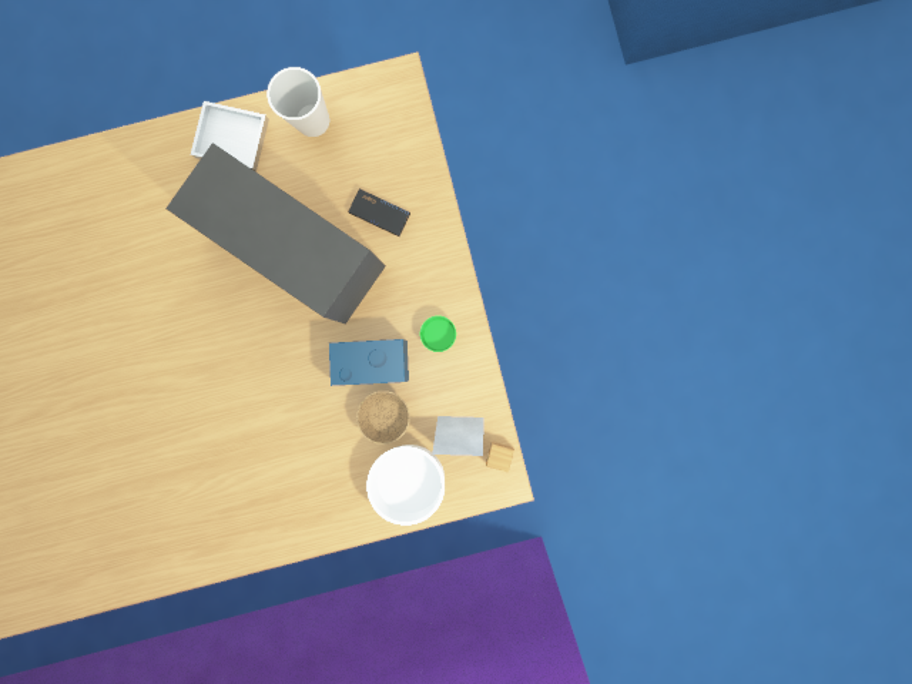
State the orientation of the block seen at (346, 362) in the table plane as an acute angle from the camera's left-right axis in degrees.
3°
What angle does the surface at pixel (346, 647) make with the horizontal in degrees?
90°
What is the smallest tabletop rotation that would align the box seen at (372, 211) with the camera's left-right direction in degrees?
25°
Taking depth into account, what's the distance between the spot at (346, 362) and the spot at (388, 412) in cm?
10.5 centimeters
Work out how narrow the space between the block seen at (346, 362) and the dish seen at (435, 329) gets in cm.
2.3 centimeters
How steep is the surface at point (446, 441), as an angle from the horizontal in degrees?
62°
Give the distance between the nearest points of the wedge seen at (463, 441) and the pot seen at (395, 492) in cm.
0.9 centimeters
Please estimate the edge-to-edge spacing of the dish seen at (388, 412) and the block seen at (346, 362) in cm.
1.2 centimeters
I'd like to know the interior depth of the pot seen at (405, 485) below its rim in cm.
4.6 centimeters
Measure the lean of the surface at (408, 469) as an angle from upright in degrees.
90°
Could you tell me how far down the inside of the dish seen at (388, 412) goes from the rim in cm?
2.8 centimeters
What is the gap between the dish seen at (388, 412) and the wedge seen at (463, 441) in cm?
4.1 centimeters
